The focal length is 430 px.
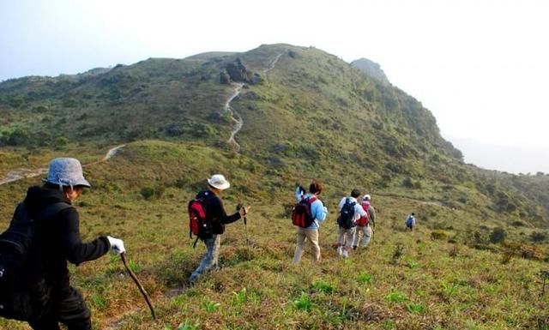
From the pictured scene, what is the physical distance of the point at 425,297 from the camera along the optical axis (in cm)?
750

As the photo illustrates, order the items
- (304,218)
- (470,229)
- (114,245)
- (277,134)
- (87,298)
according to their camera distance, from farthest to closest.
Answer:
(277,134), (470,229), (304,218), (87,298), (114,245)

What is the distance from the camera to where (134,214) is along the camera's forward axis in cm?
3053

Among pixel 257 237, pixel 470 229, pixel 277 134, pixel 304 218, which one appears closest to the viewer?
pixel 304 218

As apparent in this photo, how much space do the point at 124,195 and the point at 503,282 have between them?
3245 centimetres

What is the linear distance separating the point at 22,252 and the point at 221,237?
1215 cm

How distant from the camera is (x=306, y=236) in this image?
10.6 metres

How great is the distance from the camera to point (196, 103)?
77.5m

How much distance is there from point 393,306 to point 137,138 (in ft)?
197

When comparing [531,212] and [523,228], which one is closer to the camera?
[523,228]

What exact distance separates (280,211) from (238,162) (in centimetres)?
2026

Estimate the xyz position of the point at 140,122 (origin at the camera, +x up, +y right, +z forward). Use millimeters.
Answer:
(6945, -21737, 69875)

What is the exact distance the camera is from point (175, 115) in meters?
72.6

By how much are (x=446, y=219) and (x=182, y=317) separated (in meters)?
45.1

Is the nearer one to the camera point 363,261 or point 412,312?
point 412,312

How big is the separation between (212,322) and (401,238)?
16248 millimetres

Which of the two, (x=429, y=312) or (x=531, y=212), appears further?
(x=531, y=212)

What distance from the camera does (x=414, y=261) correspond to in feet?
42.7

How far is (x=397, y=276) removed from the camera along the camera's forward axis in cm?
935

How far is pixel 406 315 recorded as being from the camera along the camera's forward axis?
6.06 meters

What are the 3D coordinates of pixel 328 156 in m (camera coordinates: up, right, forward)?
(1.38, 8.65, 69.62)

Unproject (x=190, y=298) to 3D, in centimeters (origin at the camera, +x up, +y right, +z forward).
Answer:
(-216, -135, 697)

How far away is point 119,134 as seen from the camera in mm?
64562
